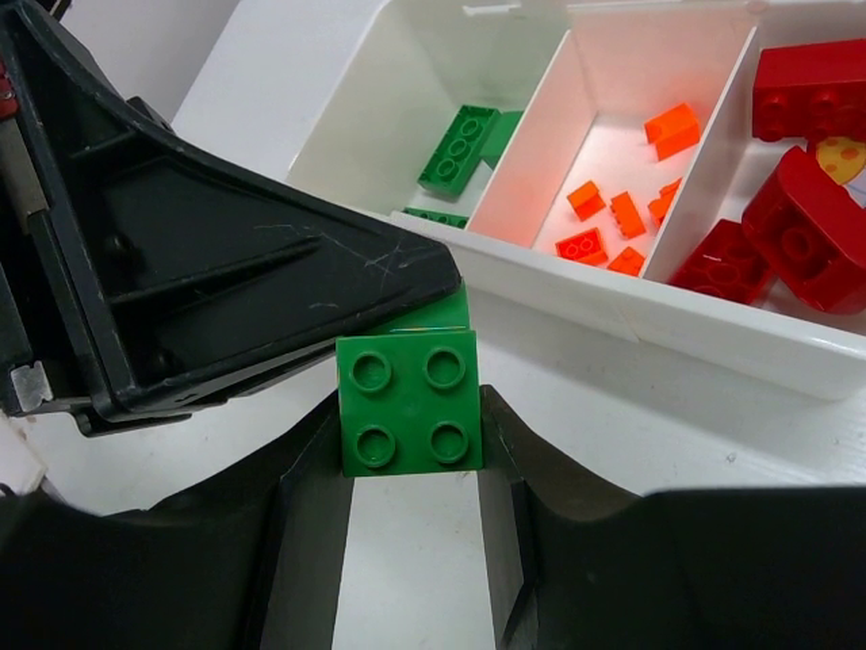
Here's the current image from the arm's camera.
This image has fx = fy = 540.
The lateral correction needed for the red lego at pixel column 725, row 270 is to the right.
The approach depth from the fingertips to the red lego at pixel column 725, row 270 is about 8.4 cm.
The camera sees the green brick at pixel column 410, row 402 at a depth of 12.6 cm.
